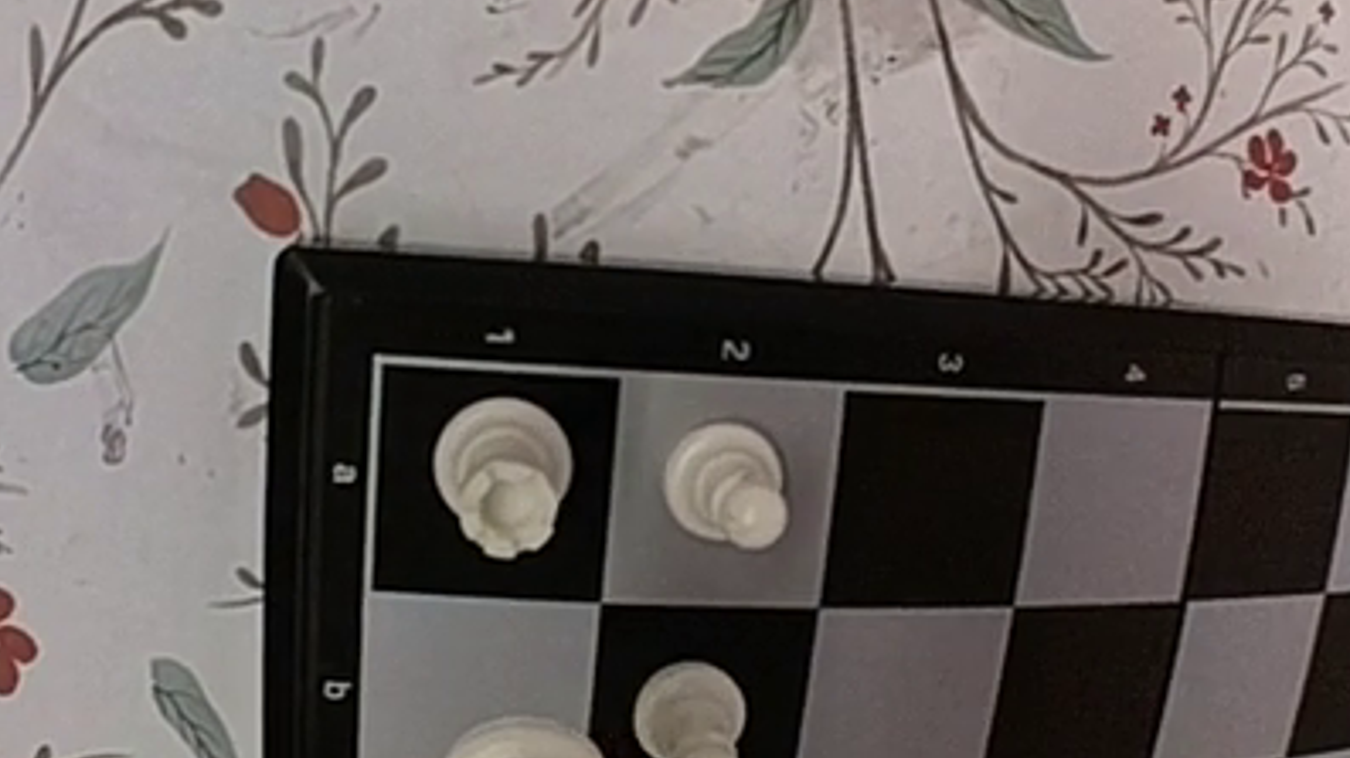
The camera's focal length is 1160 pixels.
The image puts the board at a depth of 16.1 centimetres.
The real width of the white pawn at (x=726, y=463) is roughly 1.6 centimetres.
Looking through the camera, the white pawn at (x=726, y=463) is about 14.9 centimetres away.
